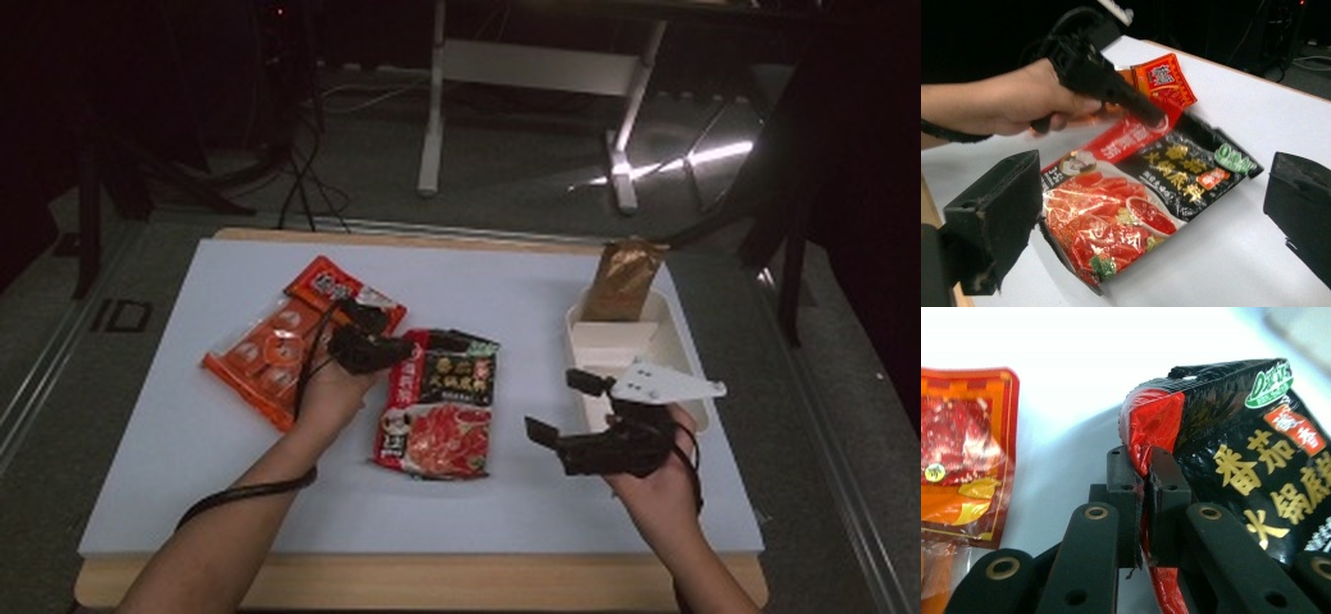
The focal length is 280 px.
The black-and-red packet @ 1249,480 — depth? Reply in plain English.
In this image, the depth of the black-and-red packet @ 1249,480 is roughly 0.114 m.
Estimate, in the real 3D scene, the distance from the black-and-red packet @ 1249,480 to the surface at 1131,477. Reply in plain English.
The segment joining the black-and-red packet @ 1249,480 and the surface at 1131,477 has a length of 0.055 m.
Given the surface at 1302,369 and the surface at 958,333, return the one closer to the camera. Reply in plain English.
Comparing the surface at 1302,369 with the surface at 958,333, the nearer to the camera is the surface at 958,333.
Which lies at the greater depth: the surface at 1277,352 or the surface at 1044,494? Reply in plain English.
Comparing how far the surface at 1277,352 and the surface at 1044,494 are from the camera, the farther is the surface at 1277,352.
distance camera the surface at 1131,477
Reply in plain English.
The range from the camera to the surface at 1131,477 is 0.086 m.
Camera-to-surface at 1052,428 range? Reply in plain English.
The surface at 1052,428 sits 0.161 m from the camera.
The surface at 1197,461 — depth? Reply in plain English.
The distance between the lens and the surface at 1197,461 is 0.118 m.
